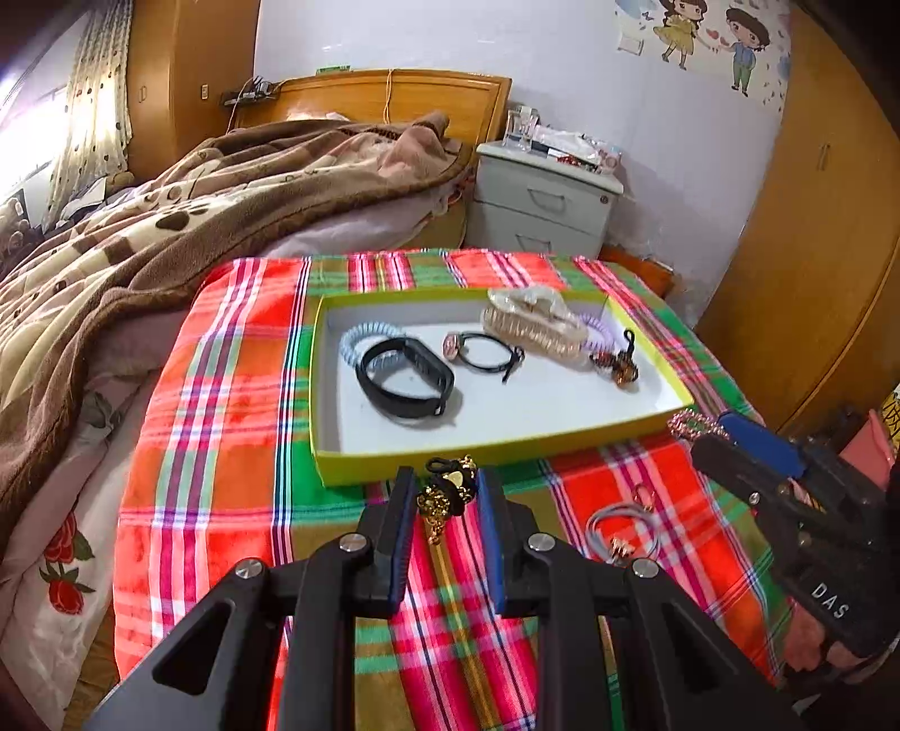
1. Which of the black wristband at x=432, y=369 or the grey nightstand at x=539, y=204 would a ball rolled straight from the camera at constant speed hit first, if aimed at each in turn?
The black wristband
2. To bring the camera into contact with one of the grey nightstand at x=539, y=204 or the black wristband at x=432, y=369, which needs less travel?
The black wristband
